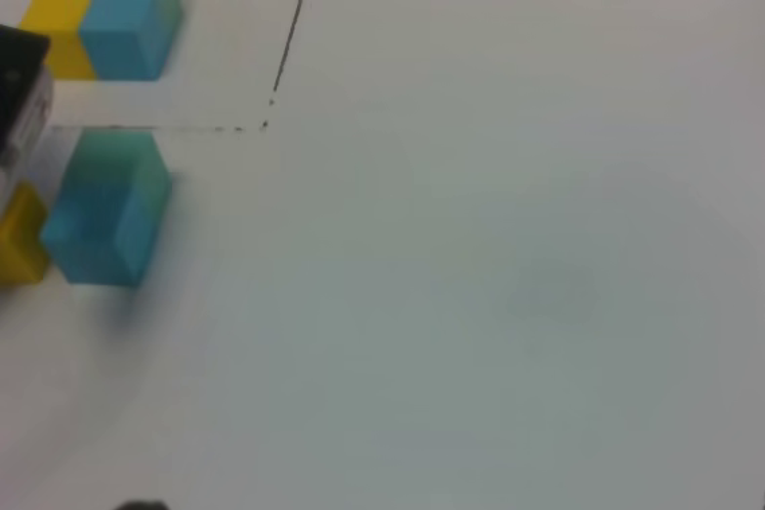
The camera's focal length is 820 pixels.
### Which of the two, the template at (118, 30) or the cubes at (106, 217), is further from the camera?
It's the template.

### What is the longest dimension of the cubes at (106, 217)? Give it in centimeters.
My estimate is 9.0 cm.

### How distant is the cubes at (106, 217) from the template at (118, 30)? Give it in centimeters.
roughly 15.5 cm

